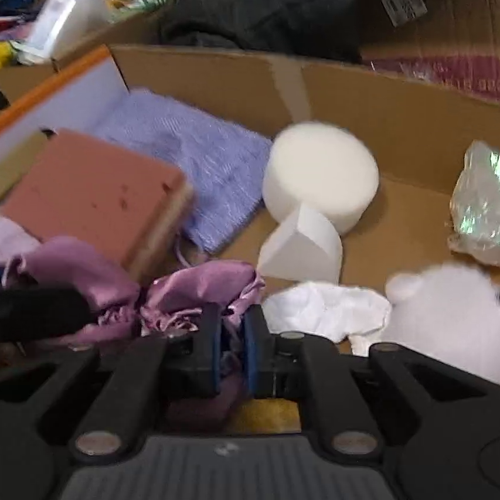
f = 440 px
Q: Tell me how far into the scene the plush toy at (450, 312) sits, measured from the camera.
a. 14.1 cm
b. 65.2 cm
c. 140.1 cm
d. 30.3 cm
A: a. 14.1 cm
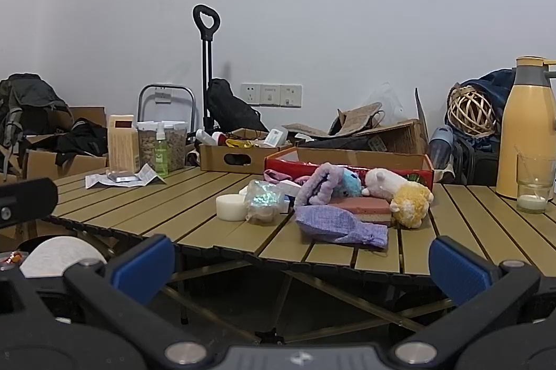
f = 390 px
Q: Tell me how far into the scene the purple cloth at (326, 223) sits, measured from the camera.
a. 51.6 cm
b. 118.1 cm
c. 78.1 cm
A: a. 51.6 cm
